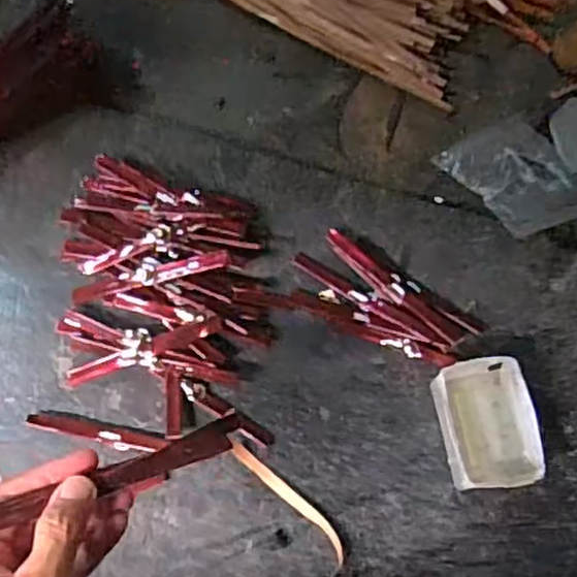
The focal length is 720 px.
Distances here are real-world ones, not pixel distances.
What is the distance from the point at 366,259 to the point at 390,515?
8.78 inches

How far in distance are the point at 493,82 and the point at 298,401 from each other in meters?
0.390

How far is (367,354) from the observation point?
2.045 ft

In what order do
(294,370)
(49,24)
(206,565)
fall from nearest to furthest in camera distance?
(206,565)
(294,370)
(49,24)

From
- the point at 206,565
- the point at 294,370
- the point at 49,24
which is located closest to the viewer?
the point at 206,565

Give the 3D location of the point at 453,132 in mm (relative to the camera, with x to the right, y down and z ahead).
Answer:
(165, -152, 733)

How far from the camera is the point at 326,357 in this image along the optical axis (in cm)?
62.5

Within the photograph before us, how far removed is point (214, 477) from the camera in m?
0.590

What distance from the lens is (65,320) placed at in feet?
2.052

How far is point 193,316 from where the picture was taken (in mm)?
614

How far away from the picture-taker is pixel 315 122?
71.8cm

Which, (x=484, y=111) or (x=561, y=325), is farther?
(x=484, y=111)

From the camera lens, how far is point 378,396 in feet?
2.014

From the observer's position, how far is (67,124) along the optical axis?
68.5 centimetres

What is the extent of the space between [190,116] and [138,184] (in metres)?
0.102

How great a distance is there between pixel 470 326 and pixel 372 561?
0.216 metres

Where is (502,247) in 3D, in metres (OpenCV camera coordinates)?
(0.194, -0.035, 0.656)

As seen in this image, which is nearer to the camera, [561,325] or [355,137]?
[561,325]

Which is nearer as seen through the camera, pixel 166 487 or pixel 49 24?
pixel 166 487

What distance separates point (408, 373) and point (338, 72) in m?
0.321

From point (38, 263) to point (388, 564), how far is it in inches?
15.68

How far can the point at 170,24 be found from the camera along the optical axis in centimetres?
75.5

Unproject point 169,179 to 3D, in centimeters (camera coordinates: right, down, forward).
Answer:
(-10.8, -9.8, 67.2)
